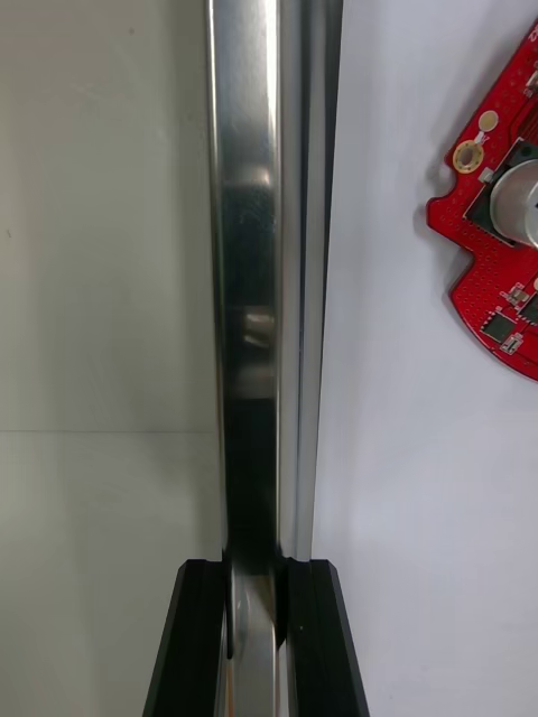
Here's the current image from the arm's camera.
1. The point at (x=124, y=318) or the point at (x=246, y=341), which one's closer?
That's the point at (x=246, y=341).
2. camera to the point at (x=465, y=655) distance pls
It's roughly 13.7 centimeters from the lens.
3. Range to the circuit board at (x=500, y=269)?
I'd estimate 9.5 centimeters.
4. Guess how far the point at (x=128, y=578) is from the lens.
That's 12.8 centimeters.
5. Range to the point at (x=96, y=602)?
Somewhere near 13.1 centimeters.
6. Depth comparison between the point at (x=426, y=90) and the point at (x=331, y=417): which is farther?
The point at (x=331, y=417).
